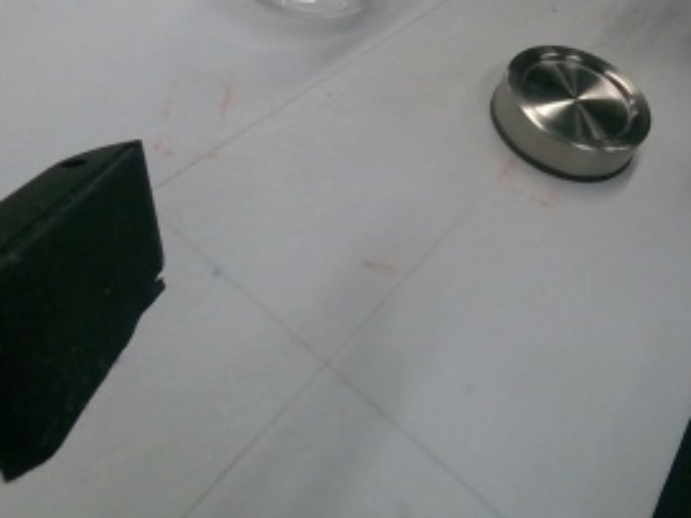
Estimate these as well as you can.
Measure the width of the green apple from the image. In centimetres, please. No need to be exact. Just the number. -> No green apple visible
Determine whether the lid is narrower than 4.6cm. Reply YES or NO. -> NO
